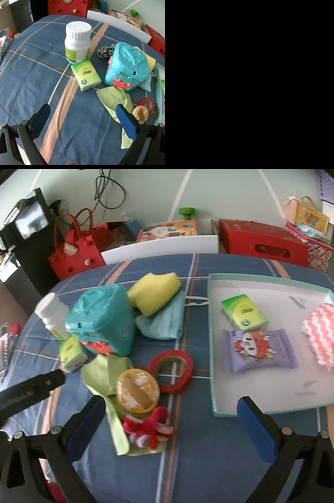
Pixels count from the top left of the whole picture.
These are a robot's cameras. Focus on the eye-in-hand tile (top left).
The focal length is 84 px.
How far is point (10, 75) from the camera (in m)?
0.178
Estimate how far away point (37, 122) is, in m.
0.071
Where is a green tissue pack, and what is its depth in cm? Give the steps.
Pixel: (86, 75)
Endpoints: (75, 79), (95, 70)
Span in the image = √((95 − 75)² + (79 − 70)²) = 22 px
Real span ≈ 4.8 cm
Depth = focal length × real span ÷ span in the image = 84 × 4.8 ÷ 22 = 18.3 cm
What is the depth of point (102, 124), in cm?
15.3
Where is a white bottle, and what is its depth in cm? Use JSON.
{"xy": [77, 42], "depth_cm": 14.8}
